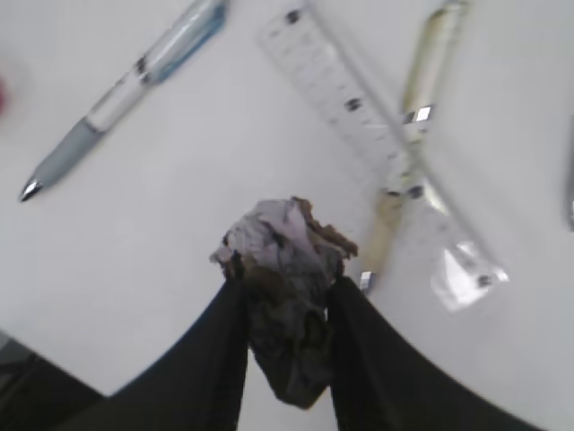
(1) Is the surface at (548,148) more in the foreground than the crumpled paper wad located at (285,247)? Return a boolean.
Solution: False
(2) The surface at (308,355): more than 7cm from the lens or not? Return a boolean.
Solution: True
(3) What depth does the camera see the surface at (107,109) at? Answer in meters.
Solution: 0.213m, roughly.
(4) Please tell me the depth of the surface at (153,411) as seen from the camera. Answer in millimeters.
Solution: That's 64mm.
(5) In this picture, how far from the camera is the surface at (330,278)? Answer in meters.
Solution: 0.110m.
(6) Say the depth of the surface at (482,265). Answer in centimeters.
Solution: Maybe 19.7cm.
